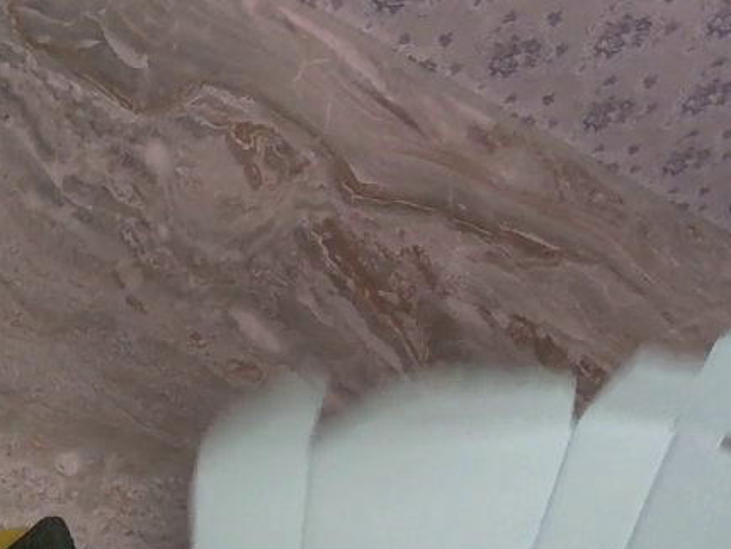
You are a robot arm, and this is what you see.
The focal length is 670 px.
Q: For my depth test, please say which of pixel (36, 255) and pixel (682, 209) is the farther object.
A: Pixel (682, 209).
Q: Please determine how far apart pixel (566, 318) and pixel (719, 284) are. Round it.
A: Roughly 0.26 meters.
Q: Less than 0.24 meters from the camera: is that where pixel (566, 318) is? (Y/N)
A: N.
